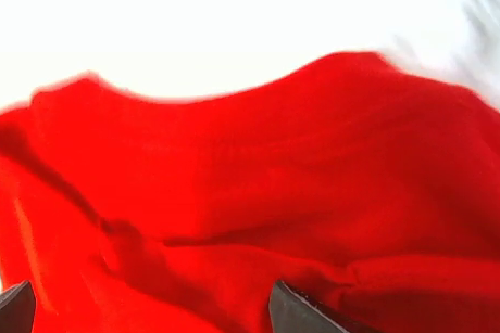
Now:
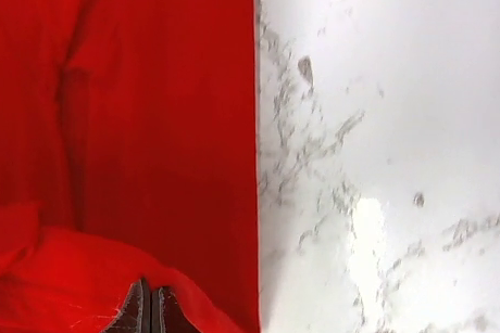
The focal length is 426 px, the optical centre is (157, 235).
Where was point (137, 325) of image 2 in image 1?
on the gripper
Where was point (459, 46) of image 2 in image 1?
out of view
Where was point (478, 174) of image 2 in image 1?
out of view
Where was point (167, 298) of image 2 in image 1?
on the gripper
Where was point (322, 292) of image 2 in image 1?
out of view
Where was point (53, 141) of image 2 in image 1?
out of view
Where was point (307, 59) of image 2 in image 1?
out of view
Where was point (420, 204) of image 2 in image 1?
out of view
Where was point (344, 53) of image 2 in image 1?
out of view
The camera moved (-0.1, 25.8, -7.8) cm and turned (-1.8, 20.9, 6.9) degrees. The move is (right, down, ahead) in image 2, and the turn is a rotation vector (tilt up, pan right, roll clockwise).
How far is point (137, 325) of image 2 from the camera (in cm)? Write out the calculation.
Match in image 1: it moves with the camera, so can't triangulate
Estimated depth ≈ 10.3 cm
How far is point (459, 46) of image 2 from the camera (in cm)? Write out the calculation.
Match in image 1: out of view, so can't triangulate
Estimated depth ≈ 21.1 cm
